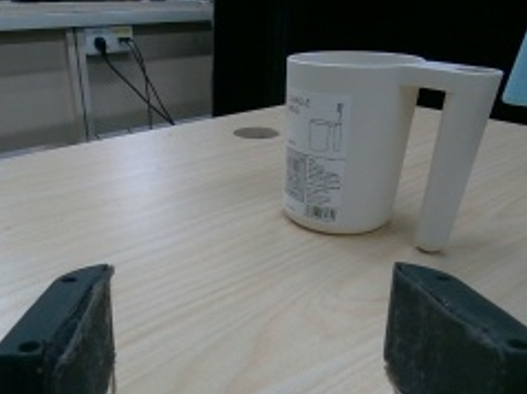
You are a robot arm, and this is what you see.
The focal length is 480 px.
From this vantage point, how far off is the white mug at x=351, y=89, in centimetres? 24.6 centimetres
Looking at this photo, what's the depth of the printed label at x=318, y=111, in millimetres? 258 millimetres
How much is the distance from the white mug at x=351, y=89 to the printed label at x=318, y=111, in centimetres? 2.0 centimetres
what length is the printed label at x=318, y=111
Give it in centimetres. 7.2 centimetres
